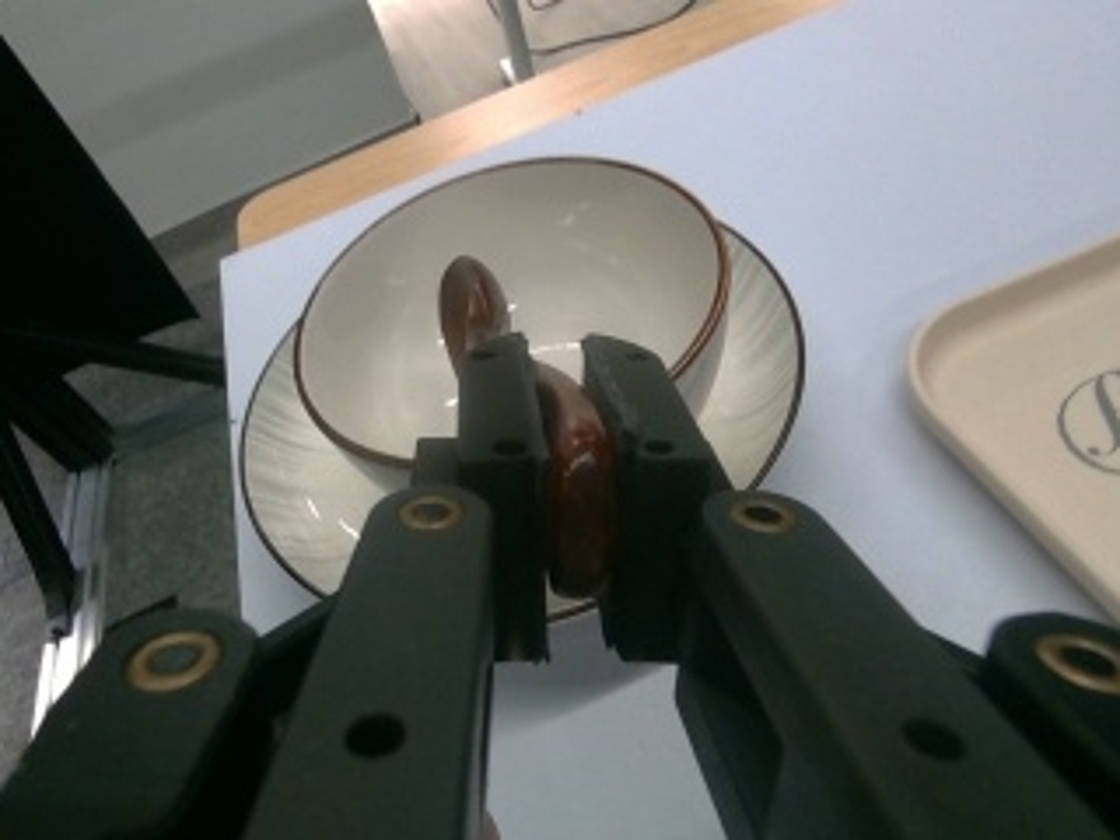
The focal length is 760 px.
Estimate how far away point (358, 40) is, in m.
1.636
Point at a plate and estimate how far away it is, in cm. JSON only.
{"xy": [316, 488], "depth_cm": 23.8}
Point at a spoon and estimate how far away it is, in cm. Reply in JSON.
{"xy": [572, 575], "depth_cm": 9.4}
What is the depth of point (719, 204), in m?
0.316
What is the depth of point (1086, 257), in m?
0.233
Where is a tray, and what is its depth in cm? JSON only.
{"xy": [1079, 372], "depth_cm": 21.8}
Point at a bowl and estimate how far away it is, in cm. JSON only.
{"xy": [593, 236], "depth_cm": 22.9}
